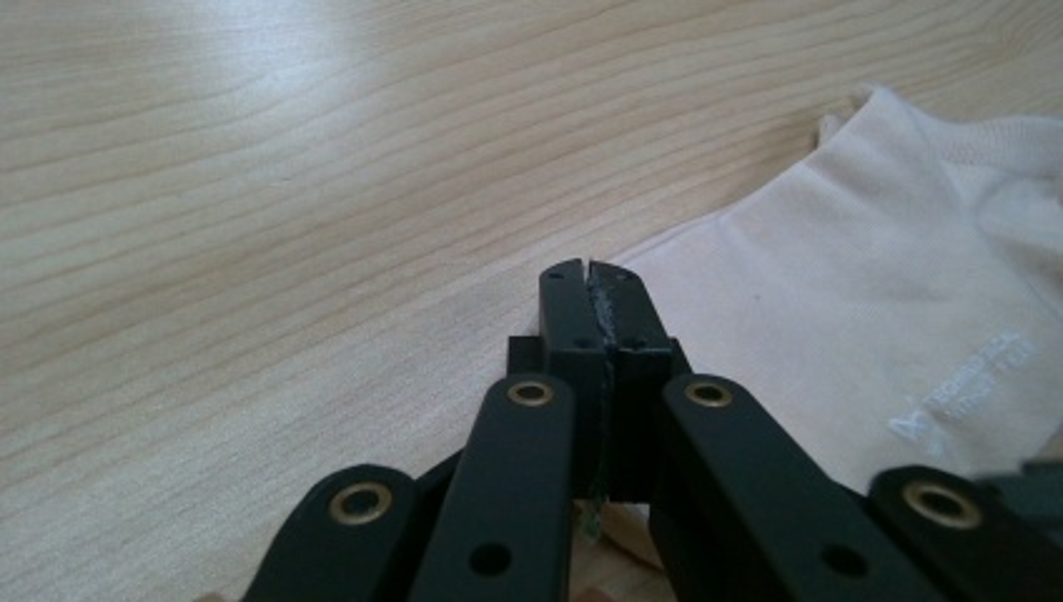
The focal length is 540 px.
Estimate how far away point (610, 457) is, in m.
0.079
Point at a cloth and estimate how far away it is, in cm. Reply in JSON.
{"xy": [881, 302], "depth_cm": 12.3}
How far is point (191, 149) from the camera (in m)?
0.119
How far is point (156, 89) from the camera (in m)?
0.126
